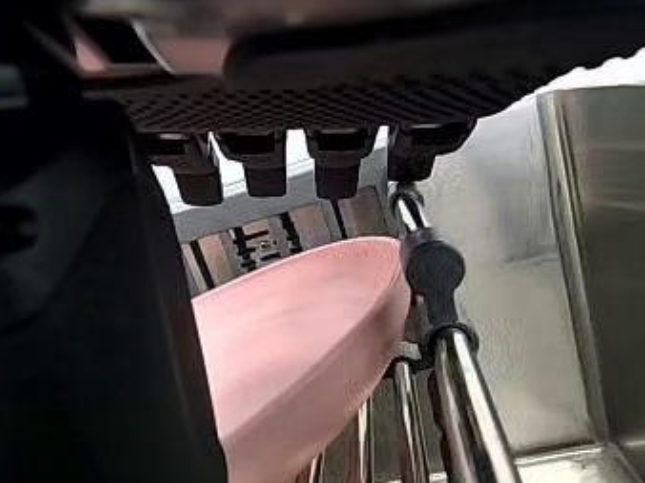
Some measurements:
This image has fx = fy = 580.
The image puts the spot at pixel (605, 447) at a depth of 32 cm.
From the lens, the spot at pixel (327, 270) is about 25 cm away.
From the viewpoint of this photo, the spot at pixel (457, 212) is 31 cm away.
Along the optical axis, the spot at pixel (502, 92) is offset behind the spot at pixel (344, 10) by 2 cm.
